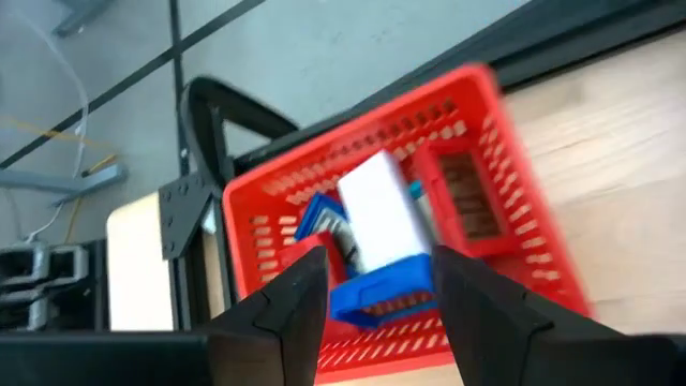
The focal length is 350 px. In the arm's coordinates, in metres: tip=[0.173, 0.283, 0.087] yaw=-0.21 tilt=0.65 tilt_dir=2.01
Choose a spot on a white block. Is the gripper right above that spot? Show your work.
White block: at (381, 216)
Going straight down, the gripper lands at: (411, 255)
Offset right in the picture ~ -0.019 m
Offset up in the picture ~ 0.019 m
Picture right, in the arm's axes = (cos(yaw), sin(yaw)) = (cos(-0.21), sin(-0.21)) = (0.978, -0.208)
Picture up, in the arm's axes = (-sin(yaw), cos(yaw)) = (0.208, 0.978)
Move = offset right * picture right + offset up * picture up = -0.019 * (0.978, -0.208) + 0.019 * (0.208, 0.978) = (-0.015, 0.023) m
Goal = tip + move = (0.173, 0.283) + (-0.015, 0.023) = (0.158, 0.306) m
Length of the move = sqrt((-0.015)**2 + 0.023**2) = 0.027 m
Lined up (within 0.02 m)? 0.027 >= 0.02, so no
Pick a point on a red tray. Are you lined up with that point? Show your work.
Red tray: at (482, 98)
Going straight down, the gripper lands at: (411, 255)
Offset right in the picture ~ 0.032 m
Offset up in the picture ~ 0.062 m
Picture right, in the arm's axes = (cos(yaw), sin(yaw)) = (cos(-0.21), sin(-0.21)) = (0.978, -0.208)
Picture up, in the arm's axes = (-sin(yaw), cos(yaw)) = (0.208, 0.978)
Move = offset right * picture right + offset up * picture up = 0.032 * (0.978, -0.208) + 0.062 * (0.208, 0.978) = (0.044, 0.054) m
Goal = tip + move = (0.173, 0.283) + (0.044, 0.054) = (0.217, 0.337) m
Length of the move = sqrt(0.044**2 + 0.054**2) = 0.070 m
Lined up (within 0.02 m)? 0.070 >= 0.02, so no
